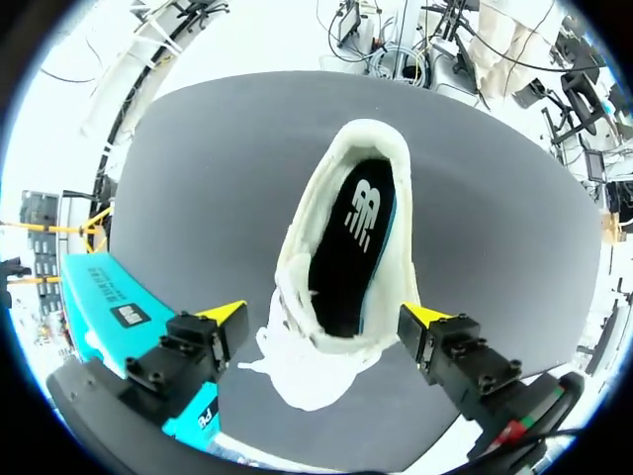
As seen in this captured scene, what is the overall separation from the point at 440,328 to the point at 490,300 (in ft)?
0.68

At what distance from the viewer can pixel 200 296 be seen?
0.24 meters

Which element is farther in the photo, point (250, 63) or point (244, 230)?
point (250, 63)

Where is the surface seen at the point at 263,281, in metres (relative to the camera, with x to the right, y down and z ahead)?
(-0.070, 0.059, 0.232)

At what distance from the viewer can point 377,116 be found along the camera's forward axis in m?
0.22

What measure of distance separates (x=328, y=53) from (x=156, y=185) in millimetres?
869

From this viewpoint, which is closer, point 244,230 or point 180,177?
point 244,230

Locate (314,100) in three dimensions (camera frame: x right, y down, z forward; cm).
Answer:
(-1.2, -17.1, 23.4)

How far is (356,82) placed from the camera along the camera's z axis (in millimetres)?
228

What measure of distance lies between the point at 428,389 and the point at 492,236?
22.0 centimetres

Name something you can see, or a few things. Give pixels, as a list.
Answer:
- dark insole (351,247)

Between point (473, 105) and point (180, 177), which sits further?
point (473, 105)

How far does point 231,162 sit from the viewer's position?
24.6 cm

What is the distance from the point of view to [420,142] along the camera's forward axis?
0.21m

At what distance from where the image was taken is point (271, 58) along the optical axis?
111.8 centimetres

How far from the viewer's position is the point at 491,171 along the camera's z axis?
19.7cm

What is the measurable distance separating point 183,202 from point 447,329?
0.33 m

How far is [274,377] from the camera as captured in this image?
0.17m
